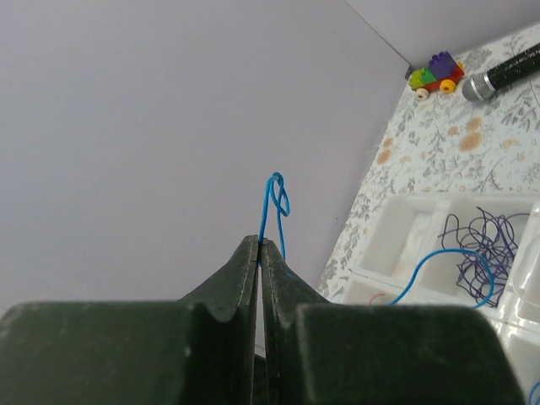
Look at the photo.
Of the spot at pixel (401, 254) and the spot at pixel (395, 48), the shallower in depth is the spot at pixel (401, 254).
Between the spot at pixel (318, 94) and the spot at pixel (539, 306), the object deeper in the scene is the spot at pixel (318, 94).
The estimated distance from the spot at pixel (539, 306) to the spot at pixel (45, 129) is 71 cm.
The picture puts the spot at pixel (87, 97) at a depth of 56 cm.
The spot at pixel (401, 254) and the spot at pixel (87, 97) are 61 cm apart.
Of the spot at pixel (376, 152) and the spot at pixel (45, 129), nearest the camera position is the spot at pixel (45, 129).
